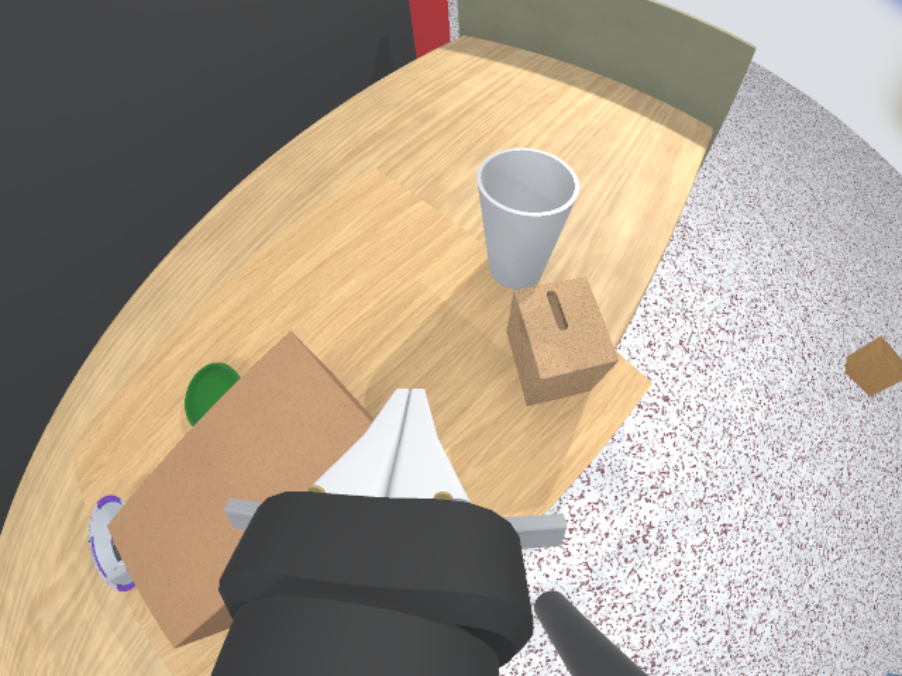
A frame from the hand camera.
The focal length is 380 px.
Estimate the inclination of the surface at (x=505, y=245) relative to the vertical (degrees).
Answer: 6°
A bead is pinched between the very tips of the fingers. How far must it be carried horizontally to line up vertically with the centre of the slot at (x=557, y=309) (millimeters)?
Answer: 116 millimetres
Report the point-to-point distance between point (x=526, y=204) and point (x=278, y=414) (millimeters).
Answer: 256 millimetres
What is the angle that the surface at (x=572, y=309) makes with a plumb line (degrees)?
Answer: 90°
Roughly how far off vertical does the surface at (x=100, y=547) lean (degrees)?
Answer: 37°
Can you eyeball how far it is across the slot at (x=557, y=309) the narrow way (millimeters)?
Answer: 8 millimetres
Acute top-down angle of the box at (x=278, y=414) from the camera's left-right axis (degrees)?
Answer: 46°
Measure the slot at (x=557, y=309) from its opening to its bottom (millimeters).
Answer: 6 millimetres
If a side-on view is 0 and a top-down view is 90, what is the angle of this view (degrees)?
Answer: 65°
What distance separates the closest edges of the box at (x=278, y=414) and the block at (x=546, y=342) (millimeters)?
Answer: 97 millimetres
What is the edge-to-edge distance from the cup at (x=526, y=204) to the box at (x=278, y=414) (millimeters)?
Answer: 154 millimetres
